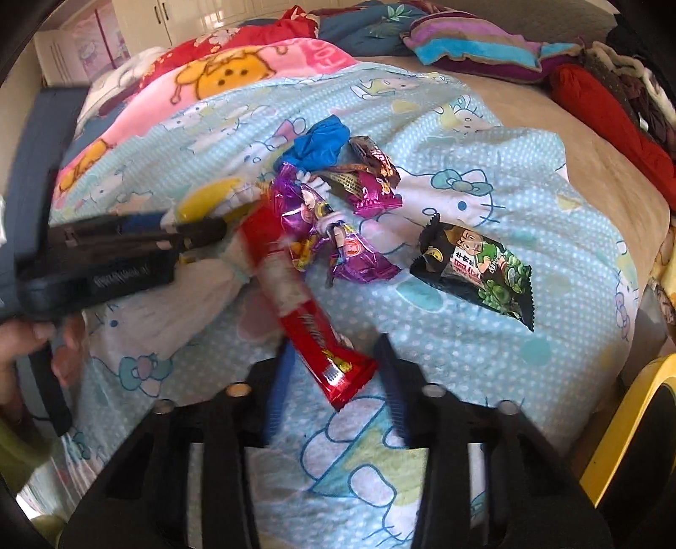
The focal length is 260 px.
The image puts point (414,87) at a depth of 287mm.
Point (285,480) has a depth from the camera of 89mm.
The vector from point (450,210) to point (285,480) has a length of 187mm.
